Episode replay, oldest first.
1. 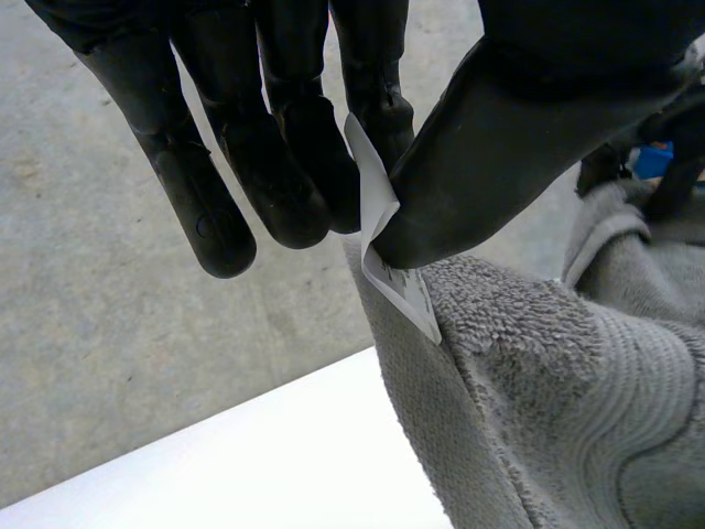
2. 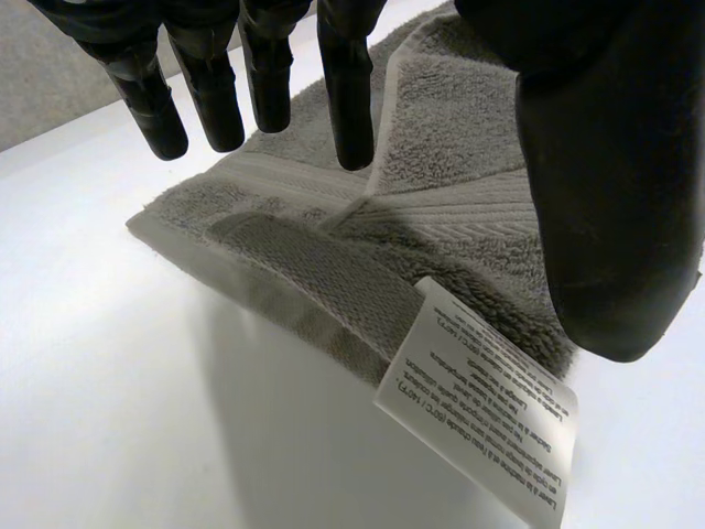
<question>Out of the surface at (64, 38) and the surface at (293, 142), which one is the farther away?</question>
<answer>The surface at (64, 38).</answer>
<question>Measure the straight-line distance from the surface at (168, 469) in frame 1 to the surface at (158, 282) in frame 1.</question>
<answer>10.1 inches.</answer>
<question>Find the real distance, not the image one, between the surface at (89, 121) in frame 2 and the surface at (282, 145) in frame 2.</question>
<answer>16.2 inches.</answer>
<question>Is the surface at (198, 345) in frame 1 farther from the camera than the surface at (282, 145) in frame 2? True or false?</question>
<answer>True.</answer>
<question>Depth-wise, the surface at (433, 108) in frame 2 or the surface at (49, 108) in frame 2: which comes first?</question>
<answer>The surface at (433, 108) in frame 2.</answer>
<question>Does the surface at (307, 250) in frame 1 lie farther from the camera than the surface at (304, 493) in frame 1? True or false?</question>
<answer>True.</answer>
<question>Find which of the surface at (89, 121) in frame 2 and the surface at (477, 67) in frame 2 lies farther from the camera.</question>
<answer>The surface at (89, 121) in frame 2.</answer>
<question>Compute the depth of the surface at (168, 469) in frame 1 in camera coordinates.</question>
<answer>21.0 inches.</answer>
